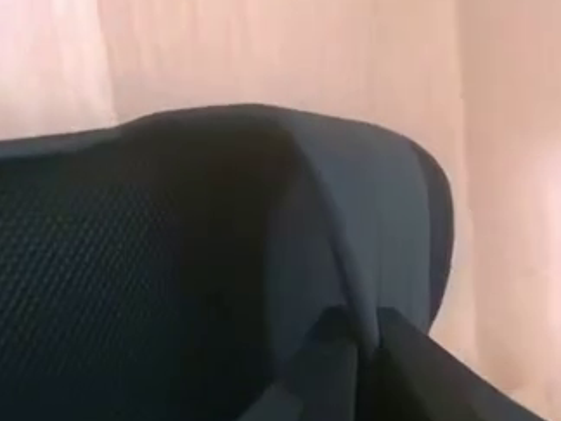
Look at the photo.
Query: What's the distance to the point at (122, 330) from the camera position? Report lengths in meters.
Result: 0.123 m
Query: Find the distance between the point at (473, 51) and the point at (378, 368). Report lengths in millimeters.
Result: 189 mm
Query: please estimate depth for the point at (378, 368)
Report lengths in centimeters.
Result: 8.8 cm
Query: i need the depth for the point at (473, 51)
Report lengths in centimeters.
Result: 23.8 cm
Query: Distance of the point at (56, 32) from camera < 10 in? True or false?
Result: true
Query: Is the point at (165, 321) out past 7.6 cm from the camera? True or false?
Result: true
